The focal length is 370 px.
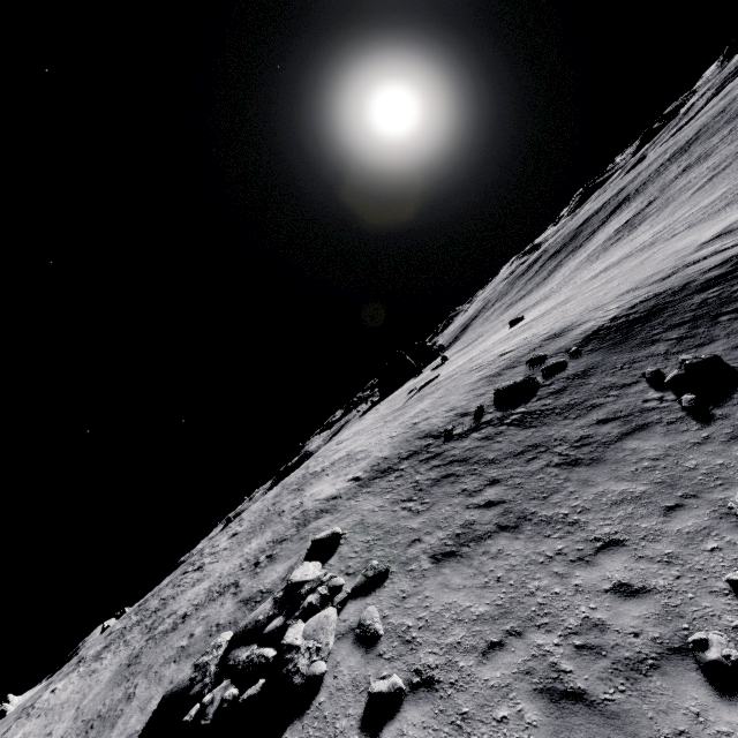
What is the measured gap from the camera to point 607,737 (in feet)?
14.8

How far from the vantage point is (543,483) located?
9.70m

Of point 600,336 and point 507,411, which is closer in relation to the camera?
point 507,411

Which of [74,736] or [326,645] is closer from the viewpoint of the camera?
[326,645]

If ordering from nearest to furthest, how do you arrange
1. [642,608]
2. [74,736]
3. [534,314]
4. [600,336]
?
[642,608] < [74,736] < [600,336] < [534,314]

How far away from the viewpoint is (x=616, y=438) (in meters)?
9.73

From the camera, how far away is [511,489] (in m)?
10.2

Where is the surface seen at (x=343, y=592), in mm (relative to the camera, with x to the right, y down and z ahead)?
(-686, 5896, 9750)

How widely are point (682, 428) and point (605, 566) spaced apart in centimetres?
438

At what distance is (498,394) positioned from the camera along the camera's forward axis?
55.8 ft

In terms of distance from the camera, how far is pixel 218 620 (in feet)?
41.0

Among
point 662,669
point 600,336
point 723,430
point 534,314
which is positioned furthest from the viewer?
point 534,314

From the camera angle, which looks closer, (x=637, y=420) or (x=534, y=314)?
(x=637, y=420)

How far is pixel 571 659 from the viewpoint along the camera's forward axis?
5535mm

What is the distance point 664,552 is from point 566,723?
3194mm

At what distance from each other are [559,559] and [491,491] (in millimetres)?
3389

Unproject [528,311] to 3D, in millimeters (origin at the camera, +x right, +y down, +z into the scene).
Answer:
(20707, -7401, 47844)

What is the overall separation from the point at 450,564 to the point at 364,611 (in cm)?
231

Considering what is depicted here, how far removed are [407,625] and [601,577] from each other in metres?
3.91

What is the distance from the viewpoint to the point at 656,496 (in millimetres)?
7398

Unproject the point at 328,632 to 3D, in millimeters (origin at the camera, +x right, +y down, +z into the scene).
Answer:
(-951, 6120, 8570)

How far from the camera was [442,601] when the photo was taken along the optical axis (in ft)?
25.8

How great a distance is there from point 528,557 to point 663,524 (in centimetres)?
253
